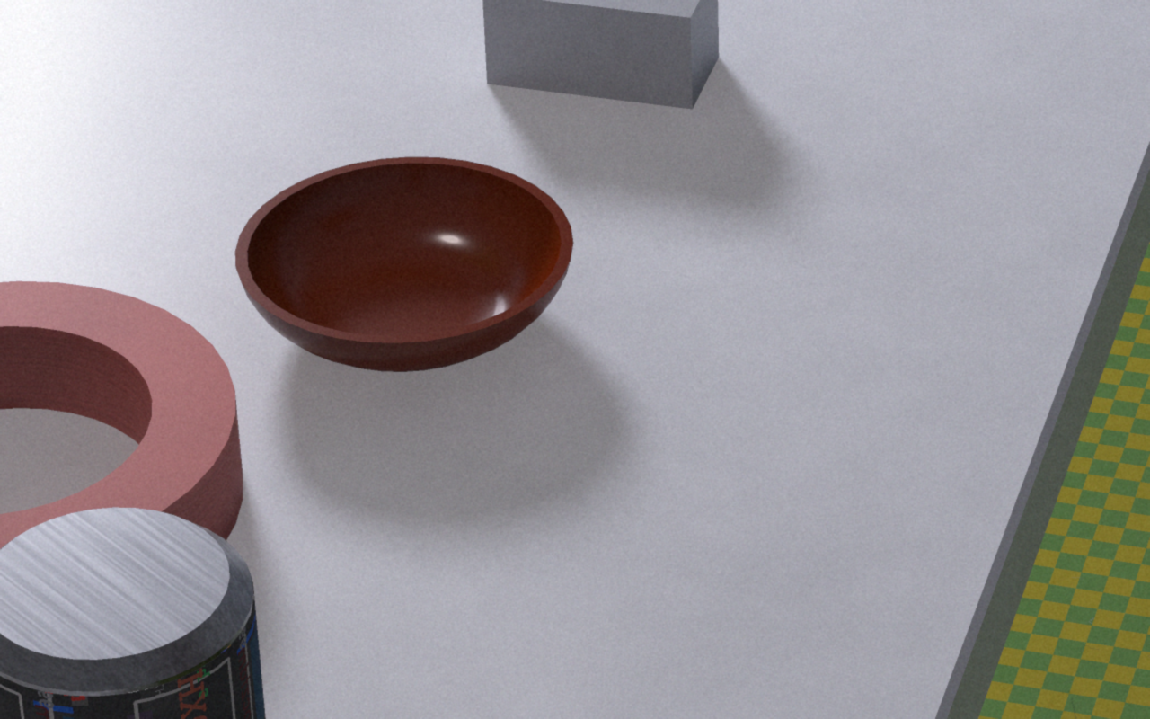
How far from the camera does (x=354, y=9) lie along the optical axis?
125.3 cm

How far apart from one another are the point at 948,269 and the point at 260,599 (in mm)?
208

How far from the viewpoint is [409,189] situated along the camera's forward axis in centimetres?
114.7

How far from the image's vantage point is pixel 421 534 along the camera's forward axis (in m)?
1.054

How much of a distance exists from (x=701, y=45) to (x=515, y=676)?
0.251 meters

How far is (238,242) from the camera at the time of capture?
3.668ft

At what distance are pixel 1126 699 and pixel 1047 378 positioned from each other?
1338 mm

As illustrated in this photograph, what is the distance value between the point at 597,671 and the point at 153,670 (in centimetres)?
22.1

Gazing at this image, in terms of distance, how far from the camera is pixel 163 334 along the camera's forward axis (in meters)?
1.082

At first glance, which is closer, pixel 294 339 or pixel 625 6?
pixel 294 339

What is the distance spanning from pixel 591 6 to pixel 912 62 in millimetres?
90

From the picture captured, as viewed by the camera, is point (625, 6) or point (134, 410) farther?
point (625, 6)

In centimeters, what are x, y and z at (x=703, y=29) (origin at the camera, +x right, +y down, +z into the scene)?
(3.4, -8.7, 120.4)

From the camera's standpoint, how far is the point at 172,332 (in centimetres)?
108.3

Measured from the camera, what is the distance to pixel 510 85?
1.216 m

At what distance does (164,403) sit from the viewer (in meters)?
1.059

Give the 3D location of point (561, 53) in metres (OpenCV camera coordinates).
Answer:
(-0.003, -0.081, 1.206)

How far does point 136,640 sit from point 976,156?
1.401 feet

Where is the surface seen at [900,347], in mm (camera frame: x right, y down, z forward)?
(79, -3, 1110)

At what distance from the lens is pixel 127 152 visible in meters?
1.196
